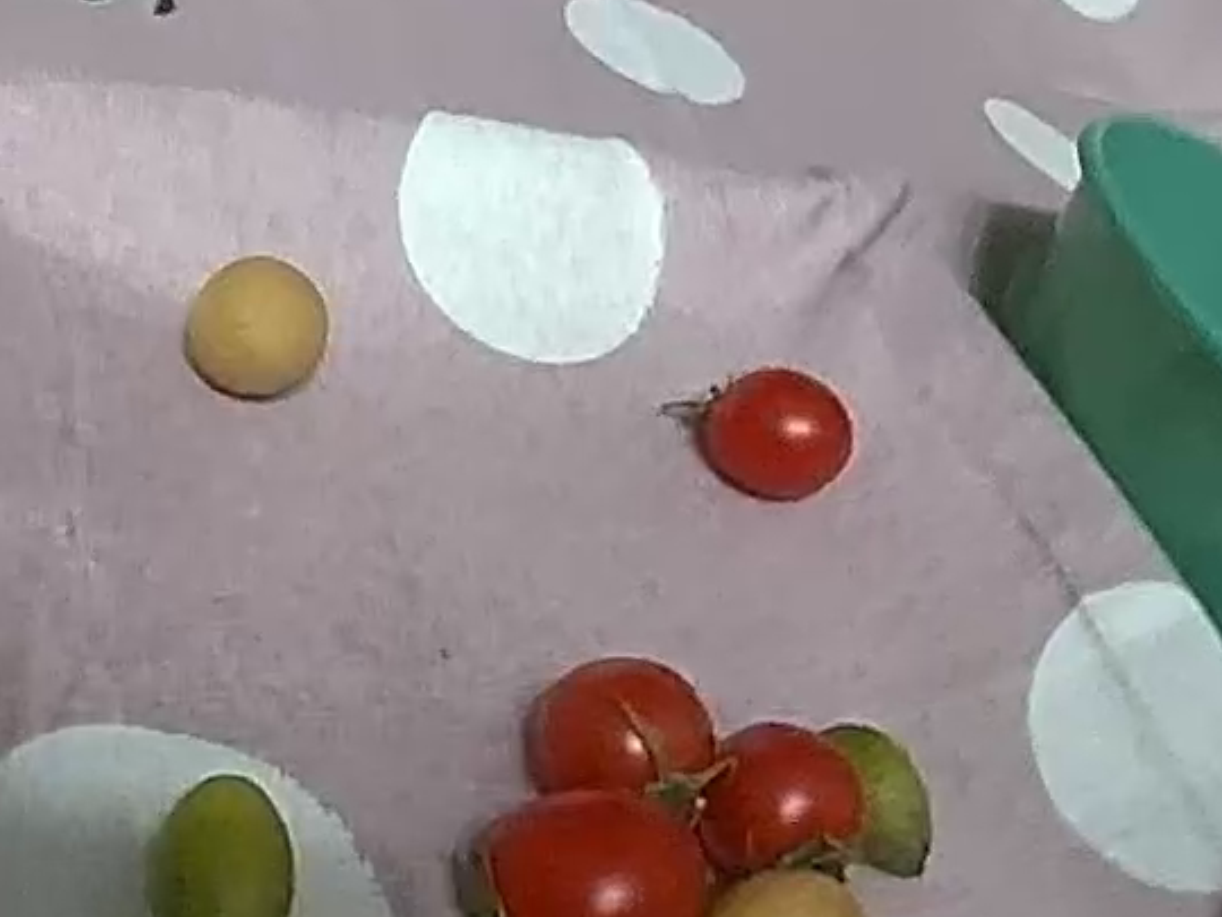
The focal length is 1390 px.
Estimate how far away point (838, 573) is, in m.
0.28
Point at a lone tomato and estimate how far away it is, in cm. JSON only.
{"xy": [775, 431], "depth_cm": 28.3}
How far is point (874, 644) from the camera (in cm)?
27.0
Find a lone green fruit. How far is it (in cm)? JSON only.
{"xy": [227, 888], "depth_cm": 17.8}
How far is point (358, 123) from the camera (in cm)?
28.8
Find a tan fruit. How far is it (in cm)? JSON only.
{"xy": [254, 329], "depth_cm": 25.1}
